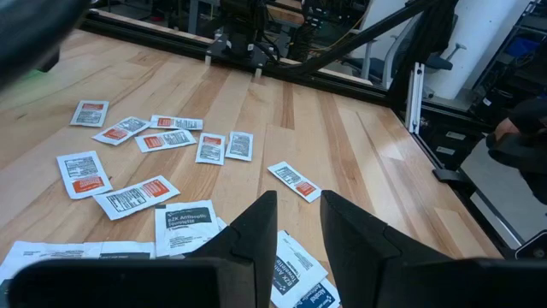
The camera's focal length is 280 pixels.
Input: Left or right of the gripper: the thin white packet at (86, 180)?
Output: left
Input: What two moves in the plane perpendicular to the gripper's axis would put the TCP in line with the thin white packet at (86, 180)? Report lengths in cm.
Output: left by 17.8 / down by 4.8
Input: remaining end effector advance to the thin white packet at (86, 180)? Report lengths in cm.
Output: 12.4
